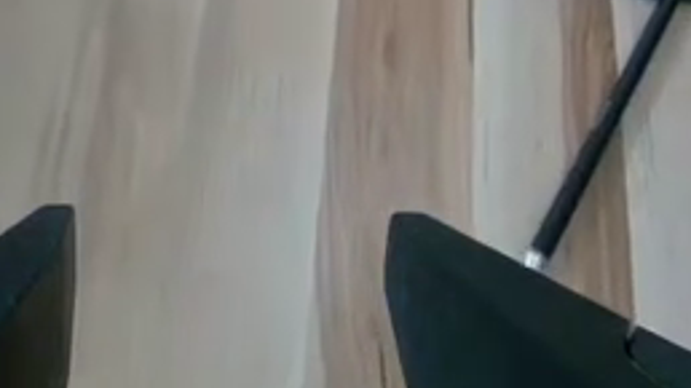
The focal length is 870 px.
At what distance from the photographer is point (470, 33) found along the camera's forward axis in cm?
29.1

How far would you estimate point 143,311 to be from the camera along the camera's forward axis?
0.243 metres

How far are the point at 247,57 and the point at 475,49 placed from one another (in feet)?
0.239

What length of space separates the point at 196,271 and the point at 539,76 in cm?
12.4

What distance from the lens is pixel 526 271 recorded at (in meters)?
0.093

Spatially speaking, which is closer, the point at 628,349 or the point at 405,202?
the point at 628,349

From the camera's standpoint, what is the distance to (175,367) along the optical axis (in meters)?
0.239

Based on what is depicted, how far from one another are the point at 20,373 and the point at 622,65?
0.828ft

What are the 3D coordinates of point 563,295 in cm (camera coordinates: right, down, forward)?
(1.9, 0.9, 8.7)

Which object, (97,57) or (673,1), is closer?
(97,57)

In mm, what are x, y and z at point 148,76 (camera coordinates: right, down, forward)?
(-63, -38, 272)

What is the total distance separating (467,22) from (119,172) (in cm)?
12.3

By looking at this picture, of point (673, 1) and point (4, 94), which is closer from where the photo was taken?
point (4, 94)

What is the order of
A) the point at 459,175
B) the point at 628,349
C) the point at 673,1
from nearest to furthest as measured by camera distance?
the point at 628,349
the point at 459,175
the point at 673,1

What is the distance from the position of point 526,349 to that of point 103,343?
181 millimetres

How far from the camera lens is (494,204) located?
0.884 ft

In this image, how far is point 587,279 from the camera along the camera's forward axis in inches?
10.39

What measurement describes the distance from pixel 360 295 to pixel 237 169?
0.169 feet

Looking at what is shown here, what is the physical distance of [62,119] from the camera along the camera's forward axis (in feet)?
0.861

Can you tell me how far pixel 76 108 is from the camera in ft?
0.868

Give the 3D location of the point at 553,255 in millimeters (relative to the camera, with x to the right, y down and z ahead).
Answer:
(57, 17, 265)

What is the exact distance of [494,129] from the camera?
279 millimetres

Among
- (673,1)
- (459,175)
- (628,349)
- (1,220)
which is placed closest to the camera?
(628,349)
